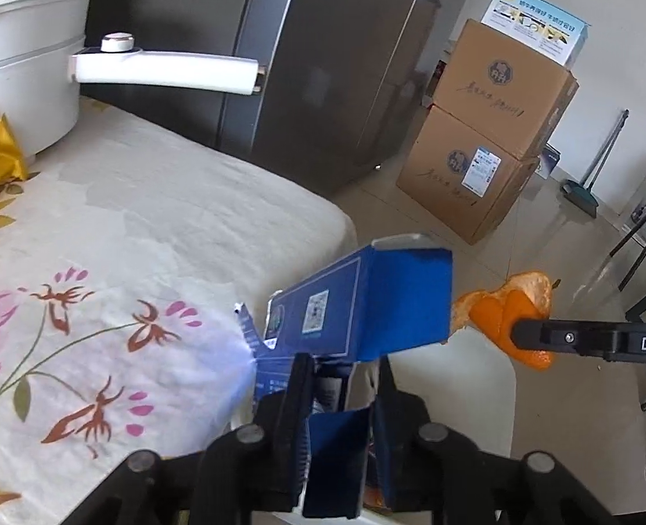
Question: Work out whether the floral tablecloth at (x=124, y=260) or the grey fridge at (x=333, y=39) is the more distant one.
Answer: The grey fridge.

Question: Depth to the point at (x=598, y=37), please.
Answer: 1.459 m.

Question: What distance is there between the point at (x=229, y=160) and the floral tablecloth at (x=124, y=260)?
Answer: 0.174 m.

Question: Say the depth of the point at (x=399, y=30).
Answer: 0.640 m.

Question: Is the point at (x=443, y=134) located more distant from the camera compared to the point at (x=470, y=470)?
Answer: Yes.

